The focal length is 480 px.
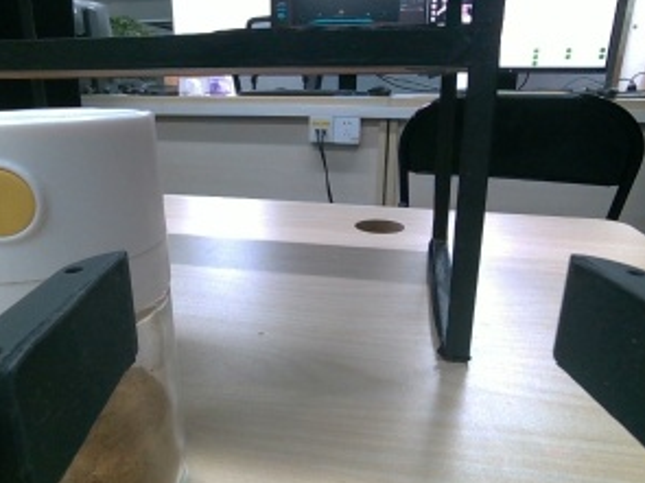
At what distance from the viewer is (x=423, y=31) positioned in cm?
21.4

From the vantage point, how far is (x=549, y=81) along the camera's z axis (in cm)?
178.9

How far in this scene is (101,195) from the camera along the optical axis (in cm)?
11.9

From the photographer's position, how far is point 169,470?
0.165 meters

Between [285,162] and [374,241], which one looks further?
[285,162]

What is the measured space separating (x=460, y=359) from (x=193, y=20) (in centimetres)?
291.6

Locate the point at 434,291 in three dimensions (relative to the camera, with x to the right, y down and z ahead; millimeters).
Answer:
(87, 39, 377)

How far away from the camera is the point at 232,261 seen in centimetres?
44.5

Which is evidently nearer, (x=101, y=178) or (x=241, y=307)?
(x=101, y=178)

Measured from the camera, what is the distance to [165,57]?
0.781 ft

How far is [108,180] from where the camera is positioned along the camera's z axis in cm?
11.9

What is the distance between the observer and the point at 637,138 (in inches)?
37.03

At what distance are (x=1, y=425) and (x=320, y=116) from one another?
1655mm

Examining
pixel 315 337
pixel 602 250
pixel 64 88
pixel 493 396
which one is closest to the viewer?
pixel 493 396

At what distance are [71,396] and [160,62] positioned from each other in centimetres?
21.2

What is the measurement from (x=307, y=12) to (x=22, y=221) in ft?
6.521

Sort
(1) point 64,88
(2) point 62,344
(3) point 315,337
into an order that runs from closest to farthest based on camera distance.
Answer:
(2) point 62,344 → (3) point 315,337 → (1) point 64,88

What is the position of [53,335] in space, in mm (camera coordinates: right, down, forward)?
(-36, 13, 62)

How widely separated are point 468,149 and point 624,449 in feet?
0.497

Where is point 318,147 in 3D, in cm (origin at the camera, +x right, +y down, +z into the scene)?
(-1.8, -33.0, 167.4)

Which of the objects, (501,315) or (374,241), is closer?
(501,315)

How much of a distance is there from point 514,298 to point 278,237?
0.248 meters

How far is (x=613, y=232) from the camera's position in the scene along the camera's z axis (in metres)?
0.554
